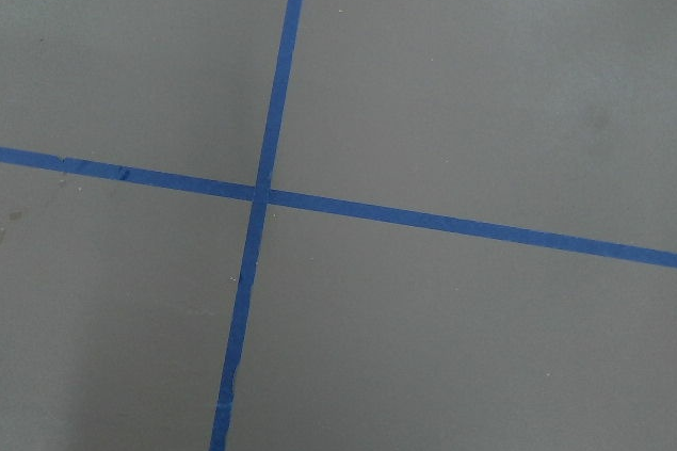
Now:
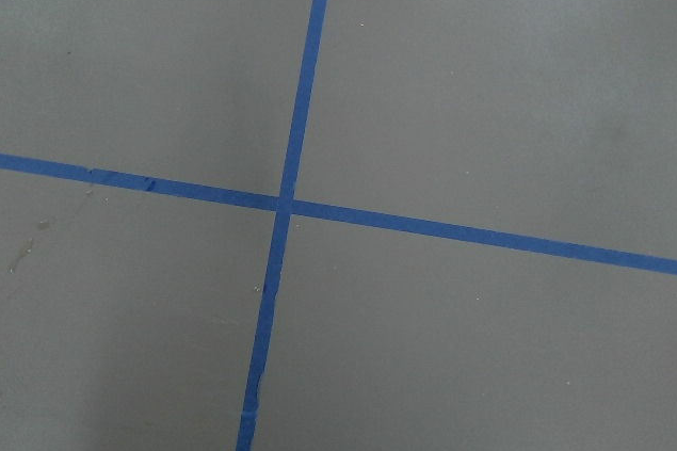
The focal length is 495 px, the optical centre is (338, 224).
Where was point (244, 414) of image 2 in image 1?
[219, 406]
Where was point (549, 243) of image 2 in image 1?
[530, 233]
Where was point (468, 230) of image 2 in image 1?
[447, 220]
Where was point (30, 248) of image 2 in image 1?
[2, 239]
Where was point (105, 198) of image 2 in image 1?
[78, 188]
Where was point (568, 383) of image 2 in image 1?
[548, 374]
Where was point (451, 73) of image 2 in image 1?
[431, 60]
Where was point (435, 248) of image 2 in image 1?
[414, 239]
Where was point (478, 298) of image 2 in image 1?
[457, 288]
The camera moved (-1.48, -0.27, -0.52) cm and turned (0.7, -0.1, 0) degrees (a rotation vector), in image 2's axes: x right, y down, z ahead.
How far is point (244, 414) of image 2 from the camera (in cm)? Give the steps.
Same point in image 1: (219, 406)
Lens distortion: small
With the camera's turn undone = (219, 406) rotated by (-0.7, 0.1, 0) degrees = (219, 413)
Parallax in x = 219 - 244 = -25 px
Pixels from centre = 219 - 338 = -119 px
Depth = (focal length × move right - pixels from centre × move ahead) / parallax = (495 × (-1.48) - (-119) × (-0.52)) / (-25) = (-732.6 - 61.88) / (-25) = -794.48 / (-25) = 31.8 cm
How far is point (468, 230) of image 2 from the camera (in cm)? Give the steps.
Same point in image 1: (447, 220)
Lens distortion: small
With the camera's turn undone = (447, 220) rotated by (-0.7, 0.1, 0) degrees = (448, 226)
Parallax in x = 448 - 468 = -20 px
Pixels from centre = 448 - 338 = 110 px
Depth = (focal length × move right - pixels from centre × move ahead) / parallax = (495 × (-1.48) - 110 × (-0.52)) / (-20) = (-732.6 - (-57.2)) / (-20) = -675.4 / (-20) = 33.8 cm
